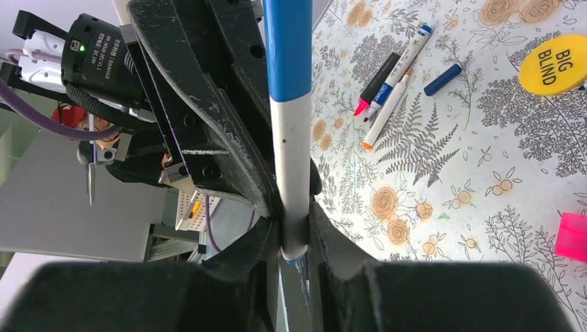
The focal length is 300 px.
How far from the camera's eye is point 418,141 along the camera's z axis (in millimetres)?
343

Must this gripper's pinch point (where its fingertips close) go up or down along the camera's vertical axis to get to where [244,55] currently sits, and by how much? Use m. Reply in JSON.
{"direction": "up", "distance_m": 0.074}

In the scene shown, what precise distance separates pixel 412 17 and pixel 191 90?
1.257 ft

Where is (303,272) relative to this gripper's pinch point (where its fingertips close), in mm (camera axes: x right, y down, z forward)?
(12, 138, 306)

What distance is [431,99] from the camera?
34.2 centimetres

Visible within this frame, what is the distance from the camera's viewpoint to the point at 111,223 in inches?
85.04

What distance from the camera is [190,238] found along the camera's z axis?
245.0 cm

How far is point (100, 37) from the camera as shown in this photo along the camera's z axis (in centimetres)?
20.8

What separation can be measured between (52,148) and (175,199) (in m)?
0.946

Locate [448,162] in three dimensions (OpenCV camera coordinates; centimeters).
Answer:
(15.5, -0.7, 30.4)

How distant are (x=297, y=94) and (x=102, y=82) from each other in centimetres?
19.1

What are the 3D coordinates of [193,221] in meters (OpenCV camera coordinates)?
(-0.318, 0.161, 0.922)

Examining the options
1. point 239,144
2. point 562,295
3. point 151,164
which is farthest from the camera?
point 151,164

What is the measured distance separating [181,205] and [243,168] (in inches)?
37.82

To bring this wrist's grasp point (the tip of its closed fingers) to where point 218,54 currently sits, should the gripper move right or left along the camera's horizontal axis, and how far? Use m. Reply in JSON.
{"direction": "left", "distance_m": 0.039}

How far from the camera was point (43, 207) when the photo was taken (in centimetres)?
196.6

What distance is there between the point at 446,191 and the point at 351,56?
305 millimetres

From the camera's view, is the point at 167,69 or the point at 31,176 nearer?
the point at 167,69

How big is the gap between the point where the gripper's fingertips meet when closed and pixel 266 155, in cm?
2.9

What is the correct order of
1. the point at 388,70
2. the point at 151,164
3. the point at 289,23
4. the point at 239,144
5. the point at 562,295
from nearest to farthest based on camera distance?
the point at 289,23 < the point at 239,144 < the point at 562,295 < the point at 388,70 < the point at 151,164

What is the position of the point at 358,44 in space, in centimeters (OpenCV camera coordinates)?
(10.4, -20.9, 50.0)

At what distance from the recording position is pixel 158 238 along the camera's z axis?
238.5 cm

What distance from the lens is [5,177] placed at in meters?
2.060

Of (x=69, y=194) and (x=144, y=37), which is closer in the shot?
(x=144, y=37)

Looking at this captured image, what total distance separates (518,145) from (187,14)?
27.1 cm

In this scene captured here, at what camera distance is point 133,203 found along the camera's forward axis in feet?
7.641

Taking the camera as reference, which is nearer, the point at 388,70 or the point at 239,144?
the point at 239,144
